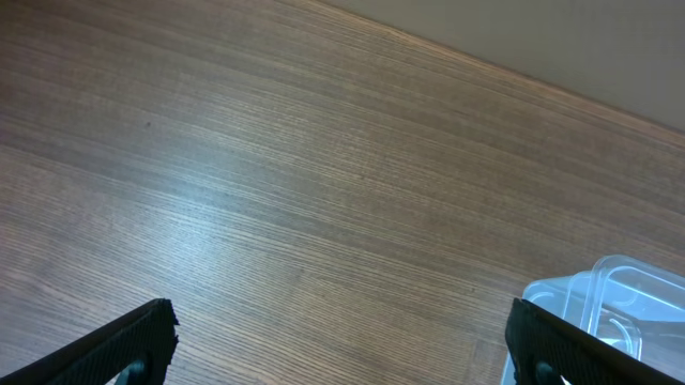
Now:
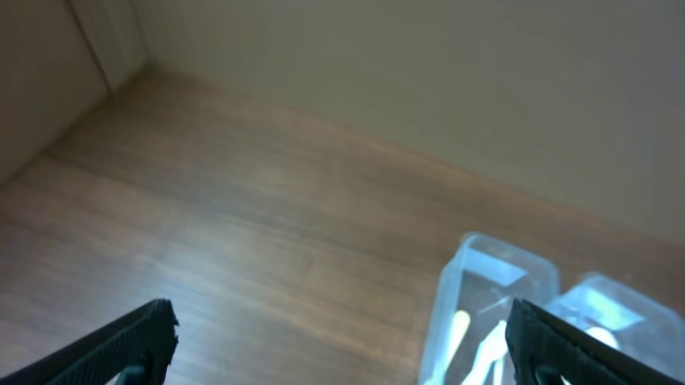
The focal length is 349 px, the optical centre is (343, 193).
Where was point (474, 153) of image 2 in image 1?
[603, 61]
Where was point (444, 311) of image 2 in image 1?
hidden
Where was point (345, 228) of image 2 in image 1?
[358, 209]
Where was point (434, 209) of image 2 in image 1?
[514, 167]
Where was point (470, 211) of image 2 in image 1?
[578, 169]
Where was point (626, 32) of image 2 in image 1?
out of view
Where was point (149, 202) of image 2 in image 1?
[31, 174]
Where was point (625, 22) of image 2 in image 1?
out of view
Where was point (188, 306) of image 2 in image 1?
hidden
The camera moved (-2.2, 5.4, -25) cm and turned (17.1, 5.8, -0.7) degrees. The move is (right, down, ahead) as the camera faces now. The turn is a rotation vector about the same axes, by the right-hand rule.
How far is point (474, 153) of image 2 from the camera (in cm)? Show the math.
In image 1: (603, 61)
Lens distortion: small
Without the rotation = (603, 61) rotated by (-17.1, -5.8, 0.7) degrees = (539, 178)
Disparity in x = 539 - 474 = 65 px
Pixels from centre = 539 - 343 = 196 px
Depth = (focal length * move right - pixels from centre * move ahead) / disparity = (349 * (-2.2) - 196 * (-25)) / 65 = (-767.8 - (-4900)) / 65 = 4132.2 / 65 = 63.6 cm
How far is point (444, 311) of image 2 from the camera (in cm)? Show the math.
In image 1: hidden, so can't triangulate
Depth by eye: about 49.6 cm
